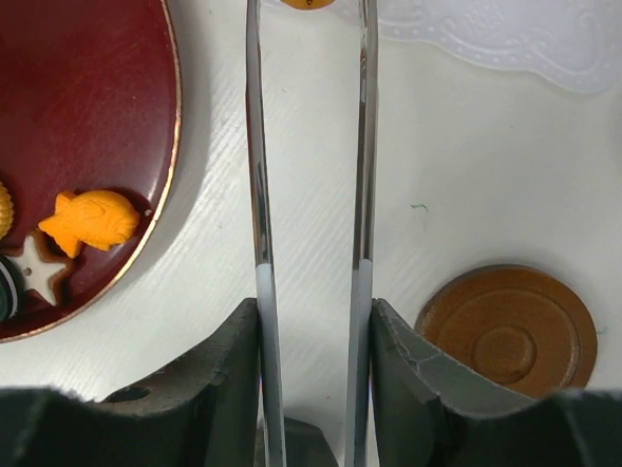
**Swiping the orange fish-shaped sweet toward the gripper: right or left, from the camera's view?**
Right.

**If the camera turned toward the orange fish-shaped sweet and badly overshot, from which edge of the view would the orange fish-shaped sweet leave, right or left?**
Right.

